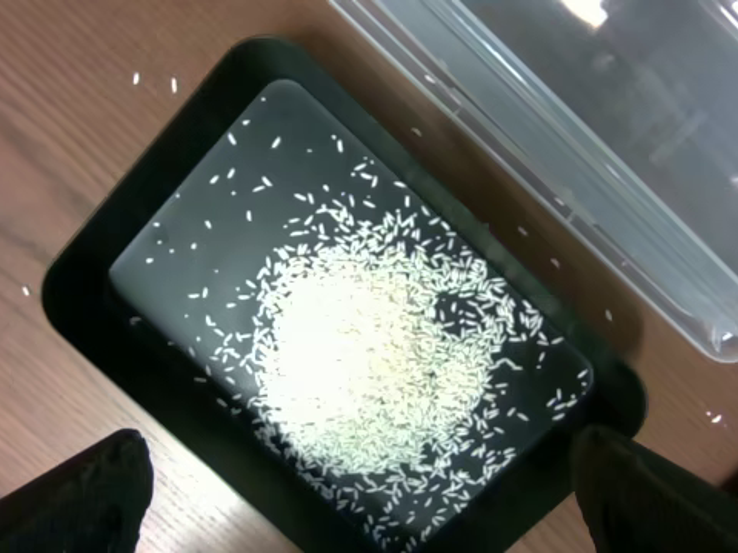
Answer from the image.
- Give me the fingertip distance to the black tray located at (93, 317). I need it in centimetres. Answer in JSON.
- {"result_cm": 23.1}
